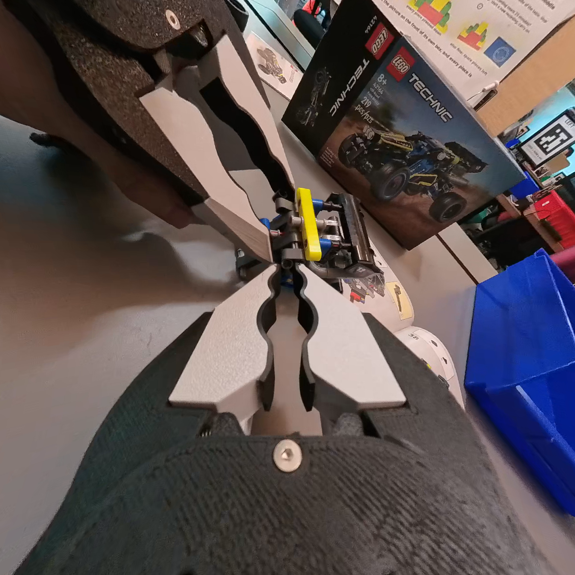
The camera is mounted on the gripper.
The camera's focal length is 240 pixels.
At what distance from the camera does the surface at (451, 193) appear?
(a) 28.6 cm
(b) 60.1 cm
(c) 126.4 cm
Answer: (a) 28.6 cm
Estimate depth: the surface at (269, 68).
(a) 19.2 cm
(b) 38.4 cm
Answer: (b) 38.4 cm
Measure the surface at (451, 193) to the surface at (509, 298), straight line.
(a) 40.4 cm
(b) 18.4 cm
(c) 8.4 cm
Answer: (b) 18.4 cm
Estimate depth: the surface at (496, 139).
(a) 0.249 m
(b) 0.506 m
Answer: (a) 0.249 m
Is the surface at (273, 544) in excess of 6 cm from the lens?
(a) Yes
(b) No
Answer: (b) No
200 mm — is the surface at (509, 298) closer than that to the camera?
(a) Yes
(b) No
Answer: (b) No
